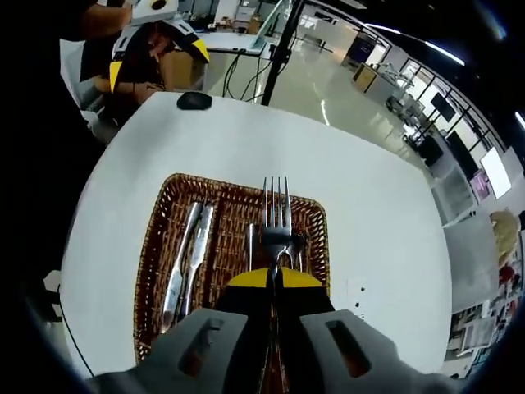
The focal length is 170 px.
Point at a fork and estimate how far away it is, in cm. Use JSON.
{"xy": [276, 235], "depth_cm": 14.8}
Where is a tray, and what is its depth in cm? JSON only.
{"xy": [238, 203], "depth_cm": 28.3}
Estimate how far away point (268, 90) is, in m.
0.630
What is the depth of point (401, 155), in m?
2.514
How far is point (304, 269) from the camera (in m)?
0.253
